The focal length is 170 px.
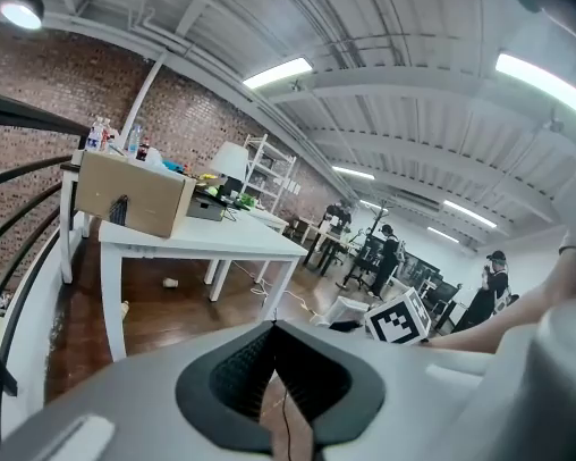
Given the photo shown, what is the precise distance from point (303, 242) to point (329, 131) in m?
3.231

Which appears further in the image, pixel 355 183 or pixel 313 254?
pixel 355 183

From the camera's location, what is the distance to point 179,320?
90.6cm

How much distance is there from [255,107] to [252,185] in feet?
5.712

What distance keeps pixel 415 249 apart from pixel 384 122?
427.0cm

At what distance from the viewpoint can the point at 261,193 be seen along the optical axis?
167.02 inches

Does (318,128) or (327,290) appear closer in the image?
(327,290)

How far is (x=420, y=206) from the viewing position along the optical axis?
14.836 feet

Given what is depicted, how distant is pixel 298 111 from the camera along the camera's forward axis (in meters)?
3.507

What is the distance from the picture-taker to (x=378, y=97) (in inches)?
82.32

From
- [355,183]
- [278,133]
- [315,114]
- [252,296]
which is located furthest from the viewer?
[355,183]

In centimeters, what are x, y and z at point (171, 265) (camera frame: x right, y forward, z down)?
(-111.1, 140.4, 32.9)

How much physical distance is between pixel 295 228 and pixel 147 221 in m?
5.411

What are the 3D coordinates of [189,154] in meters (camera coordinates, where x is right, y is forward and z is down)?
(-1.766, 2.710, -1.415)

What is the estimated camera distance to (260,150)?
3033mm

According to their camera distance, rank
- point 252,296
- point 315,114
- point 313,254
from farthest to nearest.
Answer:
point 313,254 > point 315,114 > point 252,296

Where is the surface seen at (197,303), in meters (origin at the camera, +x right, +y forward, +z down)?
(-0.685, 1.136, 0.564)

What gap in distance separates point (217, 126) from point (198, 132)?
0.381m

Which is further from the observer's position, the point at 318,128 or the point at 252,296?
the point at 318,128

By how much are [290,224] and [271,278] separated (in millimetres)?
3614

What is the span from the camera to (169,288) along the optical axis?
3.665 ft

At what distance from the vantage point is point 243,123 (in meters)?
3.187

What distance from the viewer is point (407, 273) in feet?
16.350
